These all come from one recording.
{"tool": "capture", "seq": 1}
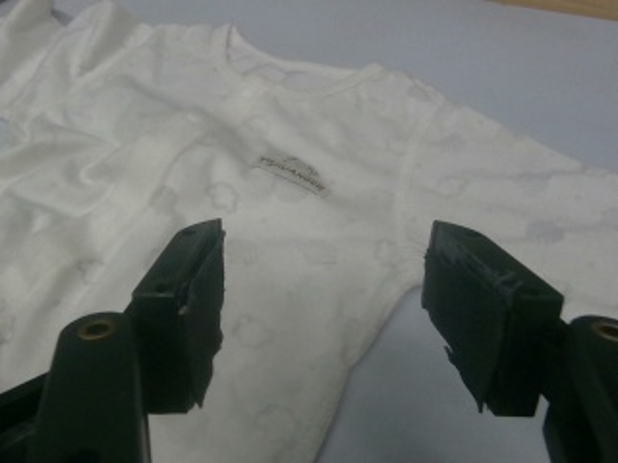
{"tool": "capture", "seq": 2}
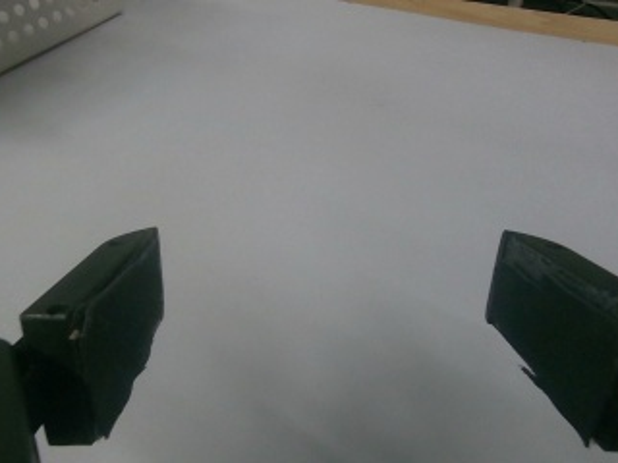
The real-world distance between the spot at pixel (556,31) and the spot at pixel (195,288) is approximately 39.1 centimeters.
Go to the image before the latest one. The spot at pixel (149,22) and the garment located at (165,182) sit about 21.2 centimeters from each other.
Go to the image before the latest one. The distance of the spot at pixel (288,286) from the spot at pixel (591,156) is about 17.1 centimeters.
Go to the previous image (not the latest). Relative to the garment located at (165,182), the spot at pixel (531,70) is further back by 7.7 centimeters.
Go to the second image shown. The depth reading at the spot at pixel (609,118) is 26.4 centimeters.
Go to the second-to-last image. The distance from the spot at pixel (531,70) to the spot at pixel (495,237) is 14.6 centimeters.
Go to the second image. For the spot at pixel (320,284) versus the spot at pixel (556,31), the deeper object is the spot at pixel (556,31).
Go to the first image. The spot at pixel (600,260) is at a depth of 18.1 centimeters.
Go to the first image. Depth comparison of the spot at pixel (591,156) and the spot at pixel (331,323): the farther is the spot at pixel (591,156).
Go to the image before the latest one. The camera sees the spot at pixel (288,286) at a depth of 17.4 centimeters.
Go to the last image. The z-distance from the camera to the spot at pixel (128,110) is 29.3 centimeters.
